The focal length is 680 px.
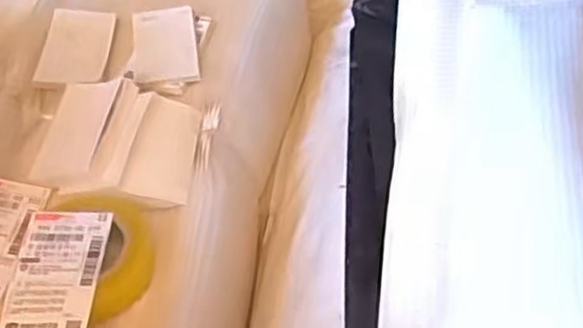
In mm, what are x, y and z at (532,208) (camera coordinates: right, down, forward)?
(196, 36, 549)

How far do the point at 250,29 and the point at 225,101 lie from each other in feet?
0.398

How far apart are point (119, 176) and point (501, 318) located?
386 millimetres

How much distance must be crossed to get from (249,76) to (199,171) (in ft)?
0.546

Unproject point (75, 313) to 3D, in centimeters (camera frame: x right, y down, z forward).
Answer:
(-18.1, 12.6, 57.6)

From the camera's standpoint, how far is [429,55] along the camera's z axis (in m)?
0.724

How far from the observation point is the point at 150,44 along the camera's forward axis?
0.831 meters

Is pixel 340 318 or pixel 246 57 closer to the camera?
pixel 340 318

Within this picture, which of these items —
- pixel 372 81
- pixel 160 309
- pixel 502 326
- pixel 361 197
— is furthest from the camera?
pixel 372 81

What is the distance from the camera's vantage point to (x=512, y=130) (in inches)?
23.72

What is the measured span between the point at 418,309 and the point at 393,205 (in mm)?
118

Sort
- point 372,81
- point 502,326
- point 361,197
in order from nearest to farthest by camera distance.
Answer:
point 502,326 < point 361,197 < point 372,81

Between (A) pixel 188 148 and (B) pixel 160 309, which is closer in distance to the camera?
(B) pixel 160 309

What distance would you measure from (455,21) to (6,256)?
526 mm

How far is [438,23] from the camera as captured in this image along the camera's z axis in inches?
29.50

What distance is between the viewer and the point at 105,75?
801mm

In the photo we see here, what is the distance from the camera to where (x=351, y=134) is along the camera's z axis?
0.744m

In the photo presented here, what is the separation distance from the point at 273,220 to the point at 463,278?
34.6cm

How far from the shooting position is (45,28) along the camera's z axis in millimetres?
842

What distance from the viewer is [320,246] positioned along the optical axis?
69.2 centimetres

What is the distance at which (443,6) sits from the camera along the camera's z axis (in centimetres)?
76.4

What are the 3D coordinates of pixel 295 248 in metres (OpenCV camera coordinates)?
(0.004, 0.090, 0.721)

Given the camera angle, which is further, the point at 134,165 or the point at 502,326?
the point at 134,165
